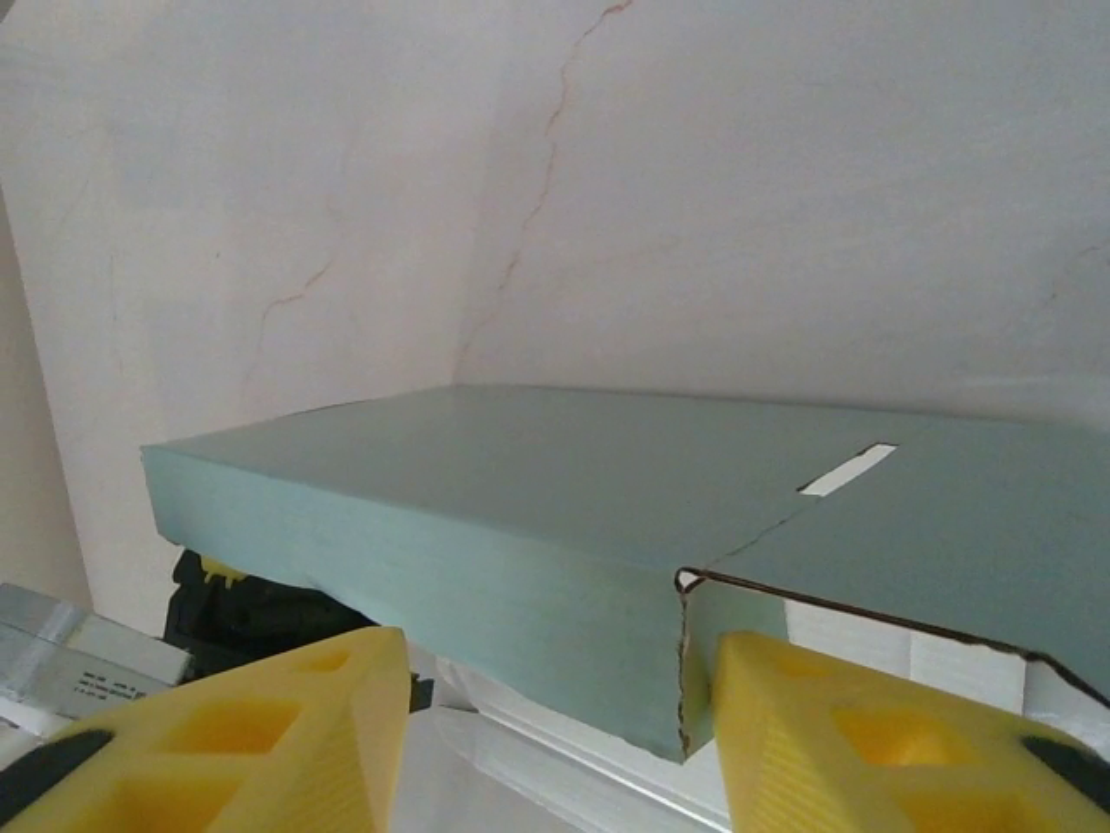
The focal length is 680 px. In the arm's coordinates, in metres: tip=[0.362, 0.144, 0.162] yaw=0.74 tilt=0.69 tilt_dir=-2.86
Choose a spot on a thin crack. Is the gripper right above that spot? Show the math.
Thin crack: pixel (545, 190)
Where the gripper would land: (592, 638)
Offset right in the picture ~ -0.115 m
Offset up in the picture ~ 0.089 m
Picture right, in the arm's axes = (cos(yaw), sin(yaw)) = (cos(0.74), sin(0.74)) = (0.738, 0.674)
Picture up, in the arm's axes = (-sin(yaw), cos(yaw)) = (-0.674, 0.738)
Move = offset right * picture right + offset up * picture up = -0.115 * (0.738, 0.674) + 0.089 * (-0.674, 0.738) = (-0.145, -0.012) m
New position = tip + move = (0.362, 0.144) + (-0.145, -0.012) = (0.217, 0.132) m
Distance to move = sqrt((-0.145)**2 + (-0.012)**2) = 0.145 m
Lined up (within 0.02 m)? 0.145 >= 0.02, so no
